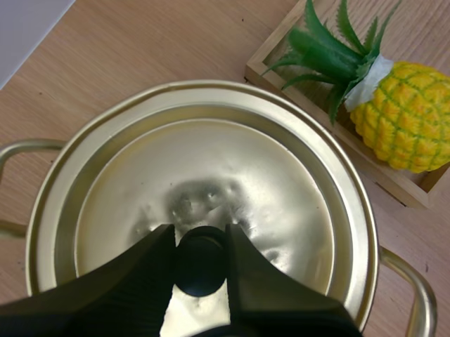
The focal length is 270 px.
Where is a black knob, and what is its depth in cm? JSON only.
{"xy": [200, 270], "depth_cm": 11.9}
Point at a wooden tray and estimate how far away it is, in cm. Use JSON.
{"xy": [281, 83], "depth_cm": 18.7}
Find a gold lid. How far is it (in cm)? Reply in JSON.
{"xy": [211, 168], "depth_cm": 14.3}
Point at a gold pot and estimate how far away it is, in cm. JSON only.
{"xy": [425, 300], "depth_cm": 11.6}
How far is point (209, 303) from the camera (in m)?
0.137
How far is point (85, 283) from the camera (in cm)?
7.2
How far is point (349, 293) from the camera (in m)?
0.135
